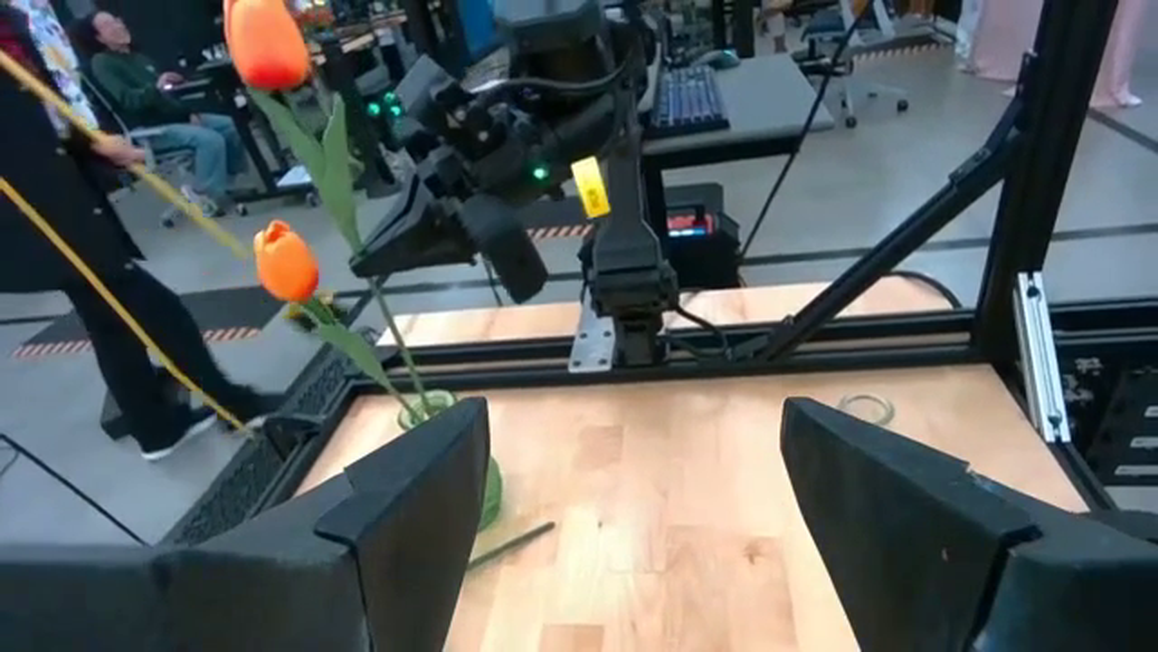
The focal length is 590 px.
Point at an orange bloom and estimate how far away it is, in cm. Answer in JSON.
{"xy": [286, 263], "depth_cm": 33.6}
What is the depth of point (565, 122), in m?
0.372
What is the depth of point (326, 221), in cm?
373.6
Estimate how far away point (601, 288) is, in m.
0.603
